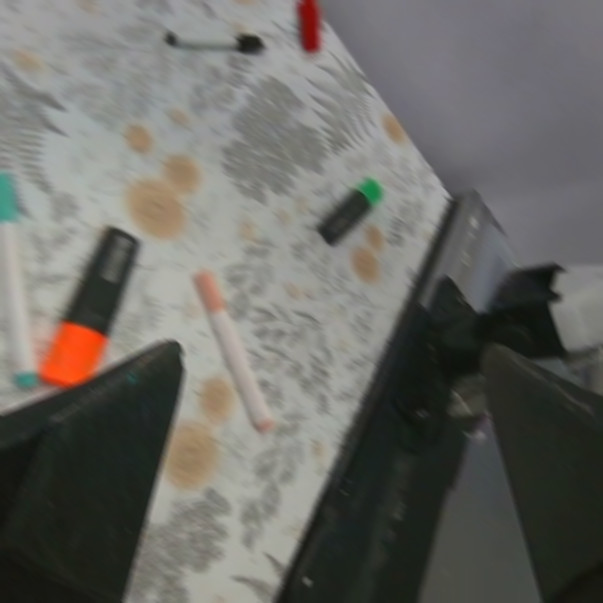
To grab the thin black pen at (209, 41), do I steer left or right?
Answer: Left.
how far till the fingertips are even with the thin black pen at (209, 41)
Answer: 37.7 cm.
